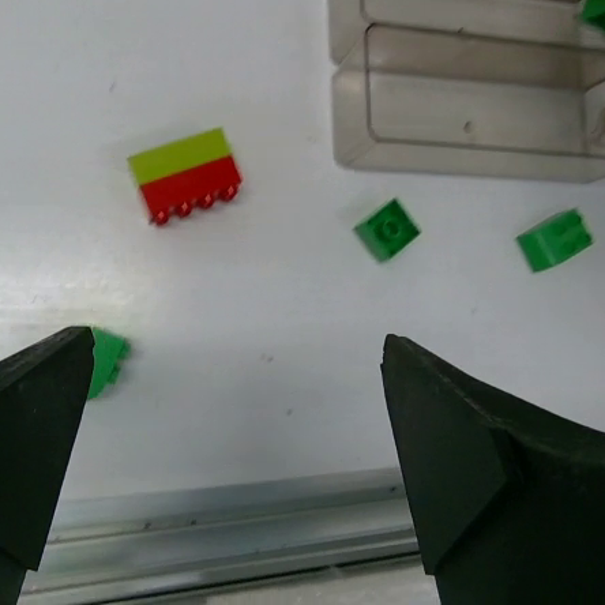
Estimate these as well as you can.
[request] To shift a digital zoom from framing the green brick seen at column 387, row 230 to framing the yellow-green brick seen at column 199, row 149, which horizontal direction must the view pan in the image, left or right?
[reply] left
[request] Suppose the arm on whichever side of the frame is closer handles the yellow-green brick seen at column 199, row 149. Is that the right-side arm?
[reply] no
